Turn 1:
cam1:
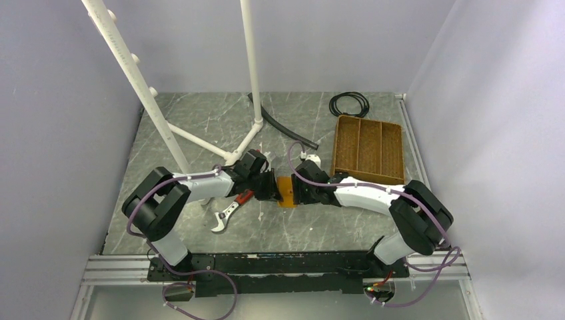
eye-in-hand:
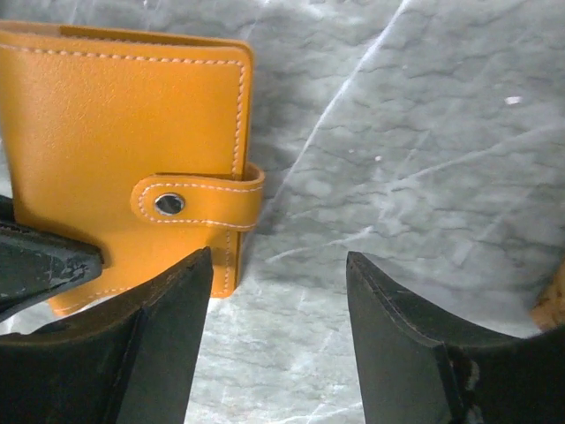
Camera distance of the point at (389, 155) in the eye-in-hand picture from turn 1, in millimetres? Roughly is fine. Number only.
140
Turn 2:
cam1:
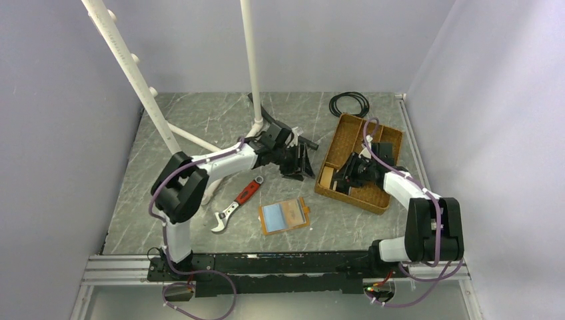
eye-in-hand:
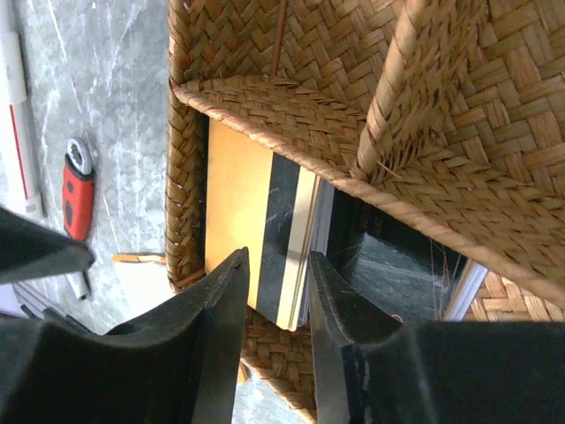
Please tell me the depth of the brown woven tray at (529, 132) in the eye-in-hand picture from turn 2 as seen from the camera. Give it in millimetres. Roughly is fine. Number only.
122
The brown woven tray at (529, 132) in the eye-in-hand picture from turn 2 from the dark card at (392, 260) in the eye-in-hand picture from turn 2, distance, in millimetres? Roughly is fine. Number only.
68
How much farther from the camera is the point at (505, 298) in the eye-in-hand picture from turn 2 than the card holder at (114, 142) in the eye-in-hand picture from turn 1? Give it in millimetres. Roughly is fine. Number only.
28
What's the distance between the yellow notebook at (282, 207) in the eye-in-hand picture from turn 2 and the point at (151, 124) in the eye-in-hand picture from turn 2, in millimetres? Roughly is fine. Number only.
163
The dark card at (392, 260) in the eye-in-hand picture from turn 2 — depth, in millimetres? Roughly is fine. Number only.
157
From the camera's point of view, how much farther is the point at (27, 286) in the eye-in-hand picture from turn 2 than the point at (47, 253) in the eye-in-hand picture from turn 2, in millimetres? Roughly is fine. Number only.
502
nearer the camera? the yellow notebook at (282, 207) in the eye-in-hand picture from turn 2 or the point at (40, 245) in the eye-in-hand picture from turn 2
yellow notebook at (282, 207) in the eye-in-hand picture from turn 2
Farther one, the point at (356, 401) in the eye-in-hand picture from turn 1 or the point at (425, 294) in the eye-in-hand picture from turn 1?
point at (356, 401) in the eye-in-hand picture from turn 1
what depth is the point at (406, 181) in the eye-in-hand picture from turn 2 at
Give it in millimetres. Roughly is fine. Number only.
110
